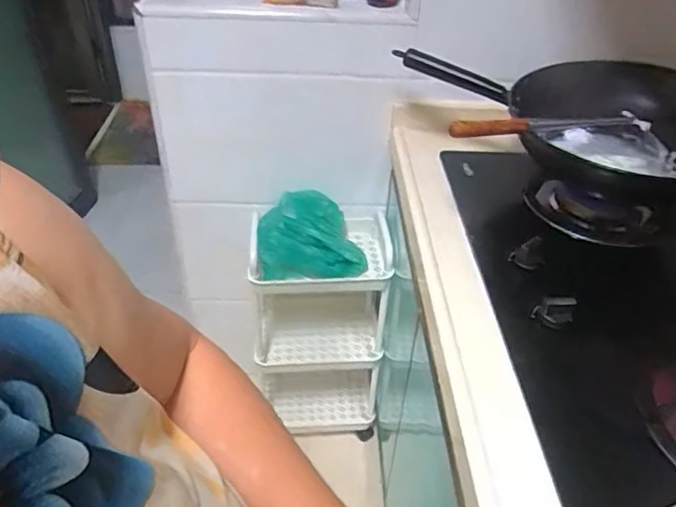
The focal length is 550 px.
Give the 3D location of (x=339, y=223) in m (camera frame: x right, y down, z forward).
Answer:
(0.004, -0.067, 1.193)

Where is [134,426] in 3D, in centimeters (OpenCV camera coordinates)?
(-9.5, 8.0, 26.0)

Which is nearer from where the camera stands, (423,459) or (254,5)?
(254,5)

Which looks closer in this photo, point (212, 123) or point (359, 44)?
point (359, 44)

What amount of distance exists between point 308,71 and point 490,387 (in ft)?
2.39

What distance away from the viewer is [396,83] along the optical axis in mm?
1070

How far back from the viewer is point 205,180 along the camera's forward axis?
47.94 inches

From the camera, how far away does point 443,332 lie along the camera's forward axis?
2.283ft

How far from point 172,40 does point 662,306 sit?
3.149ft

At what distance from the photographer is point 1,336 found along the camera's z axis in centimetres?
20.0

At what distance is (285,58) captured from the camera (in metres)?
1.07

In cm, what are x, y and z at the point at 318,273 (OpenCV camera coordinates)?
(-3.9, 3.9, 112.7)

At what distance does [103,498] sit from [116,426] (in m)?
0.04

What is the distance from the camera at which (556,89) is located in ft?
3.15

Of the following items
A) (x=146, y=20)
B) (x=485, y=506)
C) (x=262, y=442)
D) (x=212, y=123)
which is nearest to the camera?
(x=262, y=442)

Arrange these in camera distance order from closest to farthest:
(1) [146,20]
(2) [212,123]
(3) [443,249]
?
(3) [443,249] → (1) [146,20] → (2) [212,123]

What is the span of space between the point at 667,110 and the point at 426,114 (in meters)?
0.43

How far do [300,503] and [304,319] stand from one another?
3.457 feet

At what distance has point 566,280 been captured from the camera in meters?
0.90

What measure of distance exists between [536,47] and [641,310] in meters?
0.95

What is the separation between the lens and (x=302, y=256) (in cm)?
112.3

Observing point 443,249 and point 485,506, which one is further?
point 443,249

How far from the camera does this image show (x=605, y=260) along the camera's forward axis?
0.84 metres
